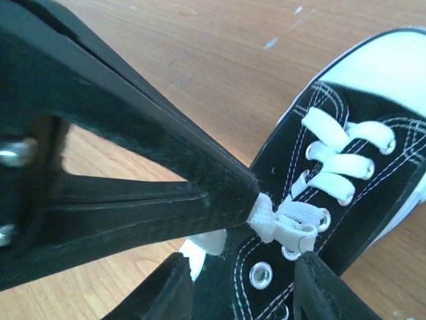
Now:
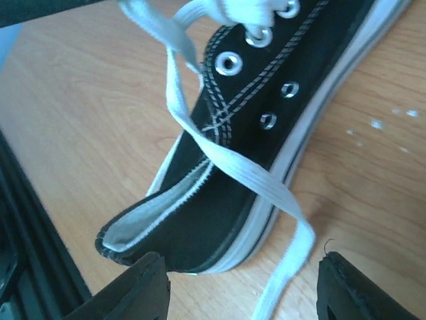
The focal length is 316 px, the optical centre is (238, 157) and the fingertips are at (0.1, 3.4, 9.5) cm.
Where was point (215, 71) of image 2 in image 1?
[246, 282]
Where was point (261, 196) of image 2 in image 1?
out of view
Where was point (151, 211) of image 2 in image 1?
out of view
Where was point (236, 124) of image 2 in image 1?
out of view
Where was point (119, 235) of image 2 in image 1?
out of view
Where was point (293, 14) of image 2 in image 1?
[326, 227]
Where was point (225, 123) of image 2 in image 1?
out of view
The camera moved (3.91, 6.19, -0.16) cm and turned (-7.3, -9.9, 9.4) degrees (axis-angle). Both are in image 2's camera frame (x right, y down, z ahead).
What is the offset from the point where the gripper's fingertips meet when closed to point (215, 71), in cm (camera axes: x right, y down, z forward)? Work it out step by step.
In image 1: (246, 282)
Lens distortion: small
Without the rotation = (246, 282) rotated by (7.3, 9.9, -9.4) degrees = (317, 233)
Parallax in y = 233 − 71 = 162 px
Pixels from centre = 233 − 157 = 76 px
Depth = (focal length × move down − pixels from centre × move ahead) / parallax = (316 × 6.19 − 76 × (-0.16)) / 162 = (1956.04 − (-12.16)) / 162 = 1968.2 / 162 = 12.1 cm
Right of the camera = (x − centre x) × depth / focal length = (215 − 238) × 12.1 / 316 = -0.9 cm
Down from the camera = (y − centre y) × depth / focal length = (71 − 157) × 12.1 / 316 = -3.3 cm
Offset = (right, down, depth) − fingertips = (-0.9, -3.3, 12.1) − (0.1, 3.4, 9.5) = (-1.0, -6.7, 2.6) cm
Between the fingers? no
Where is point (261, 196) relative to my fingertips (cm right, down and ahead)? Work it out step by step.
In image 1: out of view, so can't triangulate
Depth ≈ 14.9 cm
Right of the camera = (x − centre x) × depth / focal length = (261 − 238) × 14.9 / 316 = 1.1 cm
Down from the camera = (y − centre y) × depth / focal length = (196 − 157) × 14.9 / 316 = 1.8 cm
Offset = (right, down, depth) − fingertips = (1.1, 1.8, 14.9) − (0.1, 3.4, 9.5) = (1.0, -1.6, 5.4) cm
Between the fingers? no
